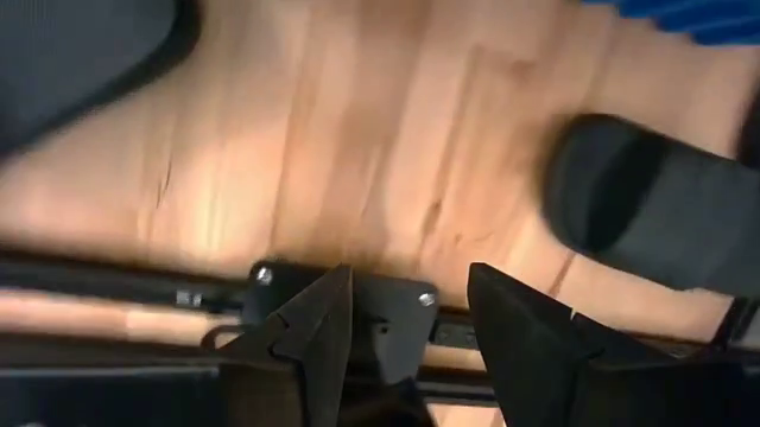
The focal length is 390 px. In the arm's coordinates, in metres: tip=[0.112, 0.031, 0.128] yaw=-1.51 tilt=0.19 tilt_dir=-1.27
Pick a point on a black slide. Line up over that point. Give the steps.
Black slide: at (653, 202)
Where the gripper would land: (358, 179)
Error right in the image ~ 0.196 m
Error up in the image ~ -0.018 m
Image right, in the arm's axes = (cos(yaw), sin(yaw)) = (cos(-1.51), sin(-1.51)) = (0.061, -0.998)
Image up, in the arm's axes = (-sin(yaw), cos(yaw)) = (0.998, 0.061)
Move = error right * image right + error up * image up = 0.196 * (0.061, -0.998) + (-0.018) * (0.998, 0.061) = (-0.006, -0.197) m
New position = tip + move = (0.112, 0.031) + (-0.006, -0.197) = (0.106, -0.166) m
Length of the move = sqrt((-0.006)**2 + (-0.197)**2) = 0.197 m
Lined up to begin with (within 0.02 m)? 0.197 >= 0.02, so no
